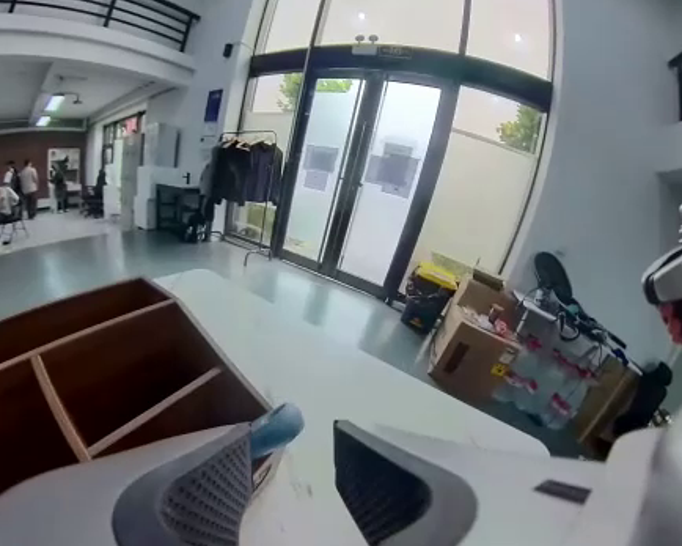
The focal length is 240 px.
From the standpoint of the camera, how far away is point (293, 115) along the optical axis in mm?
2654

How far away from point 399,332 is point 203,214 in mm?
2808

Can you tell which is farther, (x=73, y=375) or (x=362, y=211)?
(x=362, y=211)

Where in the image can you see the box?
(52, 378)

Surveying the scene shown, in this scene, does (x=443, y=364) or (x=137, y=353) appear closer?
(x=137, y=353)

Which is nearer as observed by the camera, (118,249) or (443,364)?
(443,364)

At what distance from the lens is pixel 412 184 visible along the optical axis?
96.30 inches

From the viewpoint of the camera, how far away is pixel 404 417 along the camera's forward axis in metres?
0.249

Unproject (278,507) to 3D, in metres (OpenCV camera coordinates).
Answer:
(-0.037, 0.169, 0.120)

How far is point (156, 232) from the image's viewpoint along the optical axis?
297.6 centimetres

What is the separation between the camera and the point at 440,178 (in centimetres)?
236.1

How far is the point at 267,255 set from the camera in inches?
120.07

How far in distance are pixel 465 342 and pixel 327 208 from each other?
1988mm

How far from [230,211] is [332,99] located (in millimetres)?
2000

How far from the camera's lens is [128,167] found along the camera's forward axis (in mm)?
2890

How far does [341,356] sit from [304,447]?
0.158 meters

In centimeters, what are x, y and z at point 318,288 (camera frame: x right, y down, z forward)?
(-24.4, 16.9, 258.4)

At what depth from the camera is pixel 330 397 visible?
24.6 cm
